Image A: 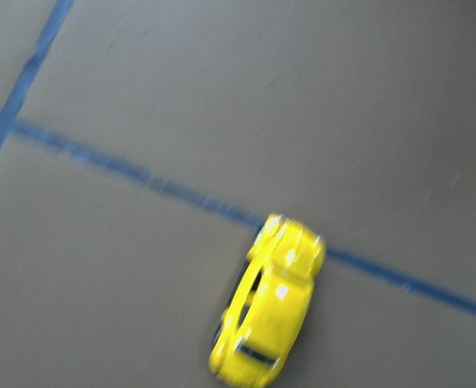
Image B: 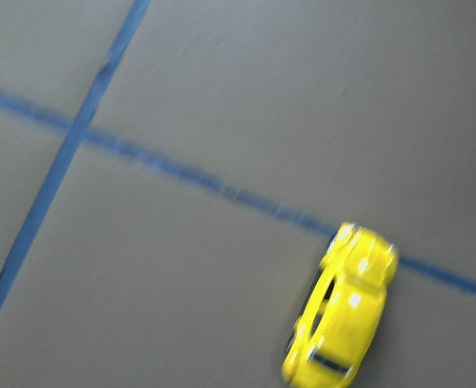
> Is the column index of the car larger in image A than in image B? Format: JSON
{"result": "no"}
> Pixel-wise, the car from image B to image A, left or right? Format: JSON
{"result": "left"}
